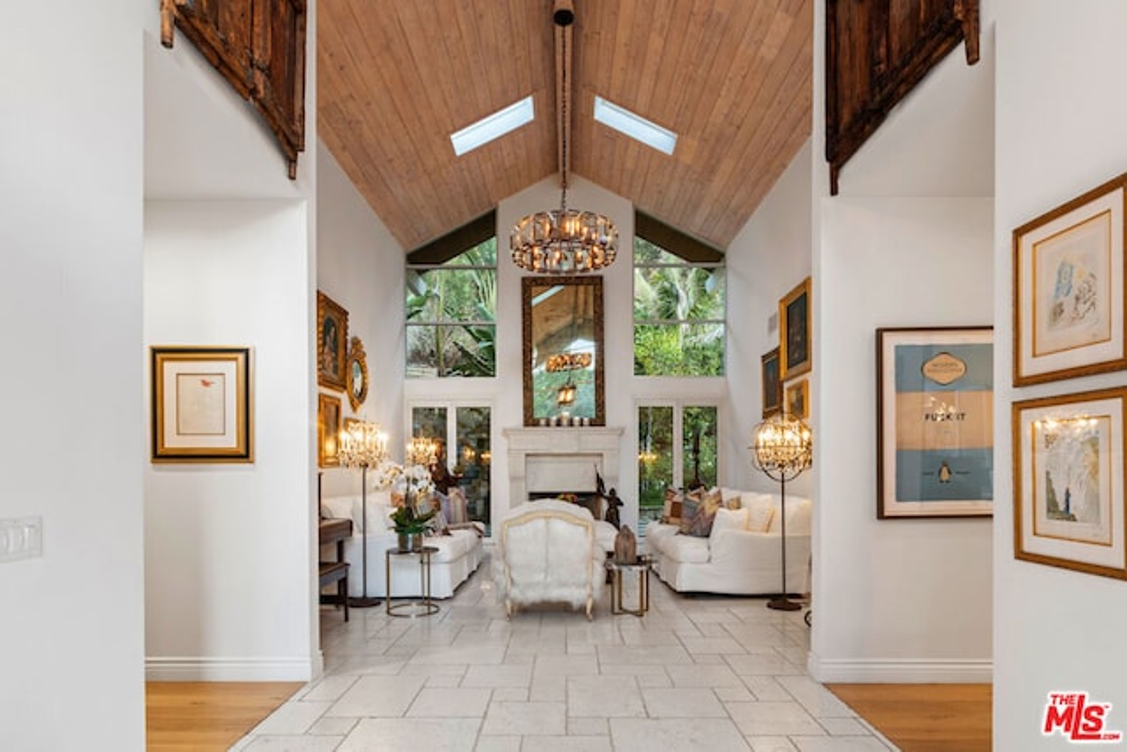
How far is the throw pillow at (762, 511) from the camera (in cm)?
757.0
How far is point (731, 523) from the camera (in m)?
7.40
